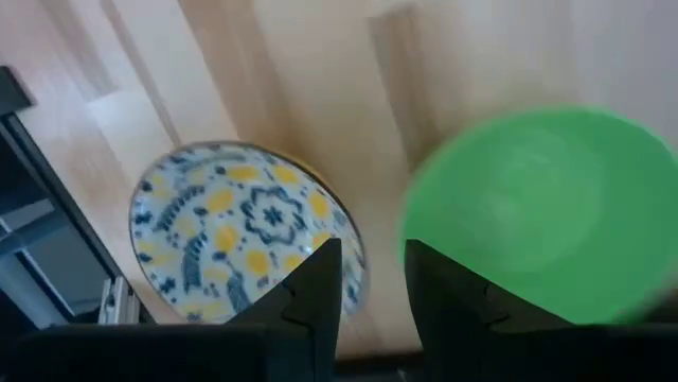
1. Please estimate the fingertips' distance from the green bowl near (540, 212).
127 mm
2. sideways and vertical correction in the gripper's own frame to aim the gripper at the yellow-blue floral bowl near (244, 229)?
69 mm left; 39 mm down
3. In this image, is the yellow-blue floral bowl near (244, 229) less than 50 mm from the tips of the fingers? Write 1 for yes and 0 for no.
0
